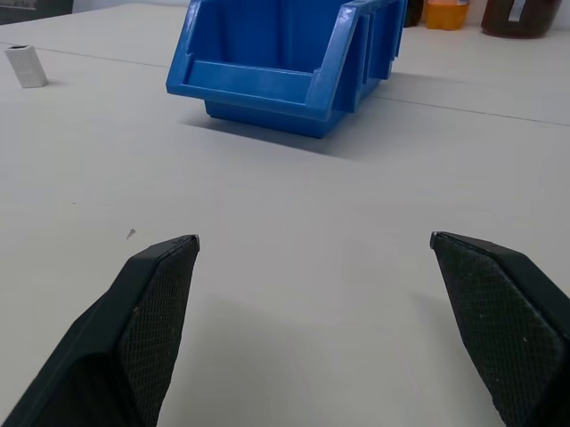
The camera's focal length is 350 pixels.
Of the two, the spot at (152, 292) and the spot at (355, 385), the farther is the spot at (355, 385).
The camera sees the spot at (248, 347) at a depth of 4.2 inches.
Looking at the spot at (215, 87) and the spot at (353, 329), the one further back is the spot at (215, 87).
The spot at (398, 20) and the spot at (309, 127) differ in depth, and the closer of them is the spot at (309, 127).
